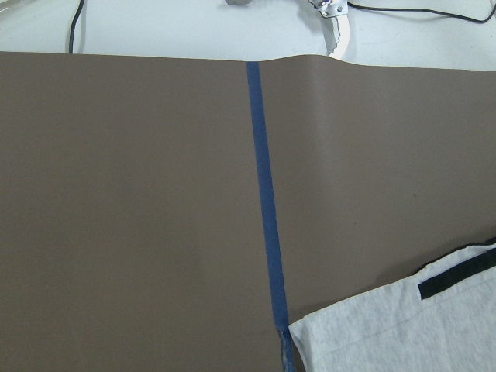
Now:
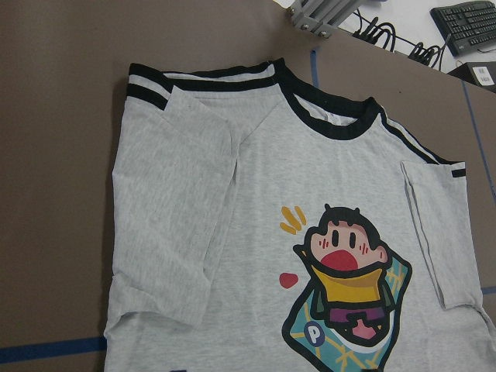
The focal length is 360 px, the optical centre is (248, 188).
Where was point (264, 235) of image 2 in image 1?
out of view
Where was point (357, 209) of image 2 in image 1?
out of view
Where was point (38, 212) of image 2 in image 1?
out of view
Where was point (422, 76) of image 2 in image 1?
out of view
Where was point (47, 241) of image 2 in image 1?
out of view
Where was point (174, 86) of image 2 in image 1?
out of view
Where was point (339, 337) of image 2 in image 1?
out of view
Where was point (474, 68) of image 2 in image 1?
out of view
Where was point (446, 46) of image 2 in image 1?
out of view
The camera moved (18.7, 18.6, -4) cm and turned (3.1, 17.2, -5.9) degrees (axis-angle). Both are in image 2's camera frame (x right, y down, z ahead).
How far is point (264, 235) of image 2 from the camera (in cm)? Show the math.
Match in image 1: out of view, so can't triangulate
Estimated depth ≈ 37.5 cm
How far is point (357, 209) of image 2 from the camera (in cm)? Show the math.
Match in image 1: out of view, so can't triangulate
Estimated depth ≈ 45.6 cm
